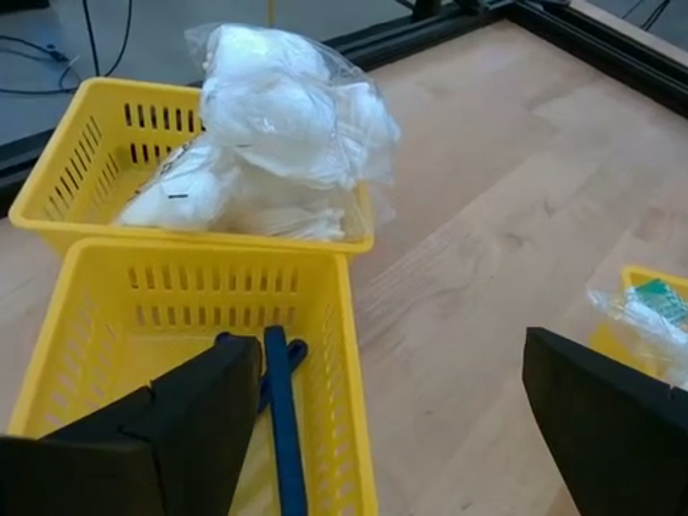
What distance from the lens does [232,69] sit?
0.19 metres

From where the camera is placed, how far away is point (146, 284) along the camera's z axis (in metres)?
0.20

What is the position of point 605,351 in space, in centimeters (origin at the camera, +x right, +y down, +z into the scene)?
(14.1, 5.1, 24.8)

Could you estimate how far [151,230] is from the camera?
19.2 centimetres

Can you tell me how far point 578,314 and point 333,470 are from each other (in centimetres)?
18.8

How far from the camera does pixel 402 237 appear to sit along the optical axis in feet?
0.98

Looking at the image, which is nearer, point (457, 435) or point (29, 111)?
point (457, 435)

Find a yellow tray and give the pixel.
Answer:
[115,308]

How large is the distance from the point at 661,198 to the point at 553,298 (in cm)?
17.3

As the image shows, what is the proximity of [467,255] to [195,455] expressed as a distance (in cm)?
25.1

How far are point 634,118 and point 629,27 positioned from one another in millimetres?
204

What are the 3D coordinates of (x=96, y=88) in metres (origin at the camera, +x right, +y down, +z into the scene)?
(-0.133, -0.092, 0.251)

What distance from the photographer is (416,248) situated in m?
0.29

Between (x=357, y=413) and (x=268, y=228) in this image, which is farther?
(x=268, y=228)

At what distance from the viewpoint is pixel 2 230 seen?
0.818 feet

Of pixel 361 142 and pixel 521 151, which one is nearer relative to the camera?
pixel 361 142

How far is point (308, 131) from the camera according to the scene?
0.19 m

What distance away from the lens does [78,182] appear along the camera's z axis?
9.14 inches
